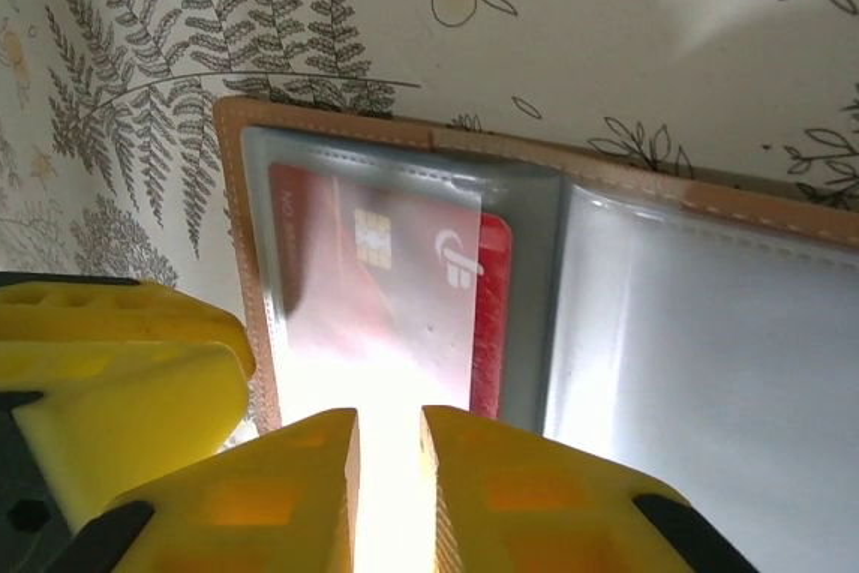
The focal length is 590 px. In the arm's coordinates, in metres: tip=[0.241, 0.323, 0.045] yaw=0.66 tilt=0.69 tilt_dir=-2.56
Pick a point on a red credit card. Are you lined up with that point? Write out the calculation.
Red credit card: pixel (377, 276)
Spot straight below the gripper: (459, 373)
Gap right in the image ≈ -0.019 m
Gap up in the image ≈ 0.015 m
Image right, in the arm's axes = (cos(yaw), sin(yaw)) = (cos(0.66), sin(0.66)) = (0.790, 0.613)
Image up, in the arm's axes = (-sin(yaw), cos(yaw)) = (-0.613, 0.790)
Move = gap right × image right + gap up × image up = -0.019 × (0.790, 0.613) + 0.015 × (-0.613, 0.790) = (-0.024, 0.000) m
Target = tip + move = (0.241, 0.323) + (-0.024, 0.000) = (0.217, 0.323) m
Distance to move = √((-0.024)² + 0.000²) = 0.024 m
Lined up (within 0.02 m)? 0.024 ≥ 0.02, so no
